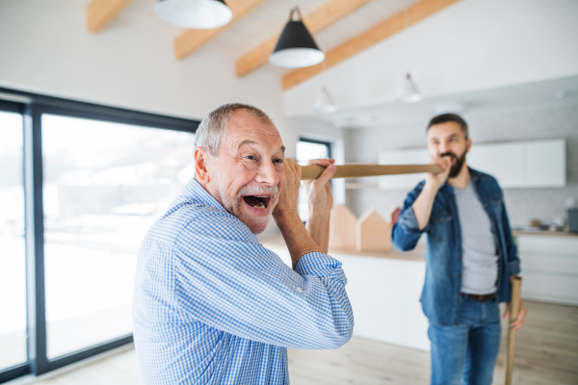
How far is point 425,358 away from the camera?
9.59ft

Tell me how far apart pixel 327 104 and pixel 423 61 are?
1.07 meters

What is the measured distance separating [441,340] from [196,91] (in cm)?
307

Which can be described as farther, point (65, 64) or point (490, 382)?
point (65, 64)

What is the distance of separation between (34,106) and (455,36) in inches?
143

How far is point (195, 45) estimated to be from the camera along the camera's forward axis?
10.9 ft

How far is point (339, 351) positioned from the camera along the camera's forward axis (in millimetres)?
3100

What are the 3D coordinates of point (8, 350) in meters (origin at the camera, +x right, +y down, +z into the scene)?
(-2.01, 1.13, 2.67)

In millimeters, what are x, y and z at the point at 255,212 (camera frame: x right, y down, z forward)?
(-71, 42, 799)

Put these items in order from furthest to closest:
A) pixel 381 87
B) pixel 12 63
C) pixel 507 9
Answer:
pixel 381 87 → pixel 507 9 → pixel 12 63

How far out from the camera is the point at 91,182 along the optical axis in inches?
120

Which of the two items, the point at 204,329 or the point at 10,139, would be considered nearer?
the point at 204,329

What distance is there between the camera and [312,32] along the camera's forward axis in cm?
364

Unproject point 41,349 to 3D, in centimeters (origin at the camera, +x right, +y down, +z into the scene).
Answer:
(-180, 114, 271)

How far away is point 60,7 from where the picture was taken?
258cm

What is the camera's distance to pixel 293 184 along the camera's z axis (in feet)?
2.80

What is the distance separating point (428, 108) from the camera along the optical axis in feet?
15.2

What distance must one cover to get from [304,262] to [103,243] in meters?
2.89

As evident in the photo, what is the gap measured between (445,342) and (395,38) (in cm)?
335

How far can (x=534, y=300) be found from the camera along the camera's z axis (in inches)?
171

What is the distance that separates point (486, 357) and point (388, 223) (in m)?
1.76

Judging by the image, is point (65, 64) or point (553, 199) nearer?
point (65, 64)

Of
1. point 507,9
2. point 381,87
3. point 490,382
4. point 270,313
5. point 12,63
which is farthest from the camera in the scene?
point 381,87
